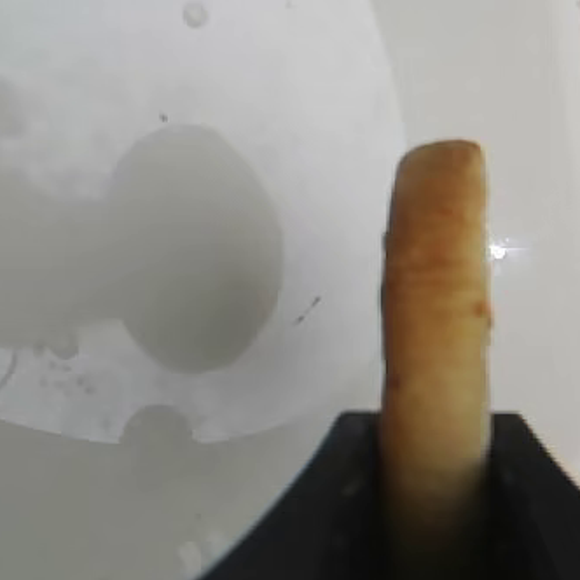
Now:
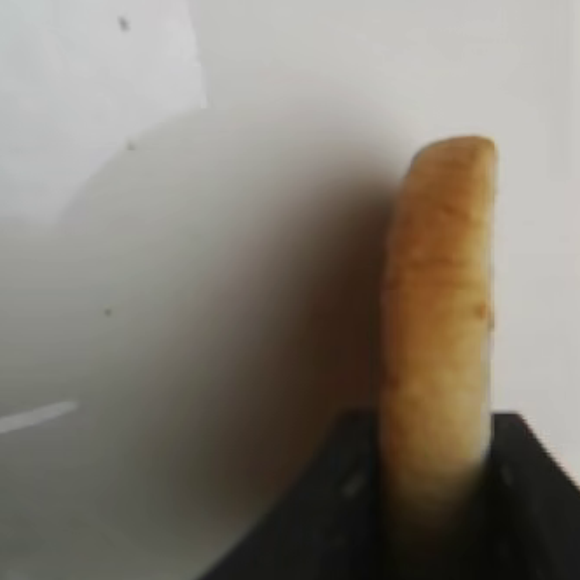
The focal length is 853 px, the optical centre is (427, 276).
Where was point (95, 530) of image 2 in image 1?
[164, 440]
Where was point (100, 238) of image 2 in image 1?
[155, 252]
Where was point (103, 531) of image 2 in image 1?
[170, 442]
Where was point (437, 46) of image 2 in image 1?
[399, 107]
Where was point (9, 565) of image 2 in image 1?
[110, 456]
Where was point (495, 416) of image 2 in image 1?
on the gripper
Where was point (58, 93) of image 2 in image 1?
[123, 165]
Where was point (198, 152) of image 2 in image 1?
[217, 195]
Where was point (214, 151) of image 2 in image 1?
[228, 193]
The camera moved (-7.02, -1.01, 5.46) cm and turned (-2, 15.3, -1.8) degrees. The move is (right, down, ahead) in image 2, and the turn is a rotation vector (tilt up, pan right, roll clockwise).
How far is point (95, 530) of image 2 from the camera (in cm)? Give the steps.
Same point in image 1: (164, 440)
Lens distortion: small
With the camera's turn undone = (164, 440) rotated by (2, -15.3, 1.8) degrees = (-118, 415)
Disparity in x = -118 − 95 = -213 px
Pixels from centre = -118 − 427 = -545 px
Depth = (focal length × move right − pixels from centre × move ahead) / disparity = (853 × (-7.02) − (-545) × 5.46) / (-213) = (-5988.06 − (-2975.7)) / (-213) = -3012.36 / (-213) = 14.1 cm
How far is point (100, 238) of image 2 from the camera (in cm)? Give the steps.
Same point in image 1: (155, 252)
Lens distortion: small
With the camera's turn undone = (155, 252) rotated by (2, -15.3, 1.8) degrees = (-126, 203)
Disparity in x = -126 − 100 = -226 px
Pixels from centre = -126 − 427 = -553 px
Depth = (focal length × move right − pixels from centre × move ahead) / disparity = (853 × (-7.02) − (-553) × 5.46) / (-226) = (-5988.06 − (-3019.38)) / (-226) = -2968.68 / (-226) = 13.1 cm
